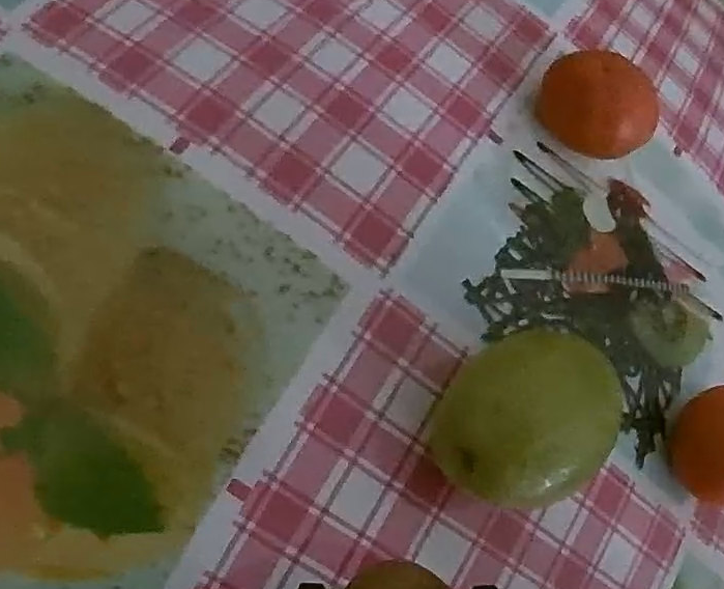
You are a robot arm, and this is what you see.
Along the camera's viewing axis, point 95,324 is 132 mm out.
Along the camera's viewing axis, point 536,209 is 183 mm out.
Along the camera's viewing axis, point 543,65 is 202 mm out.
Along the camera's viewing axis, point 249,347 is 143 mm out.
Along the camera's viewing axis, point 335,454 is 142 mm out.
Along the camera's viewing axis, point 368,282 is 157 mm out.
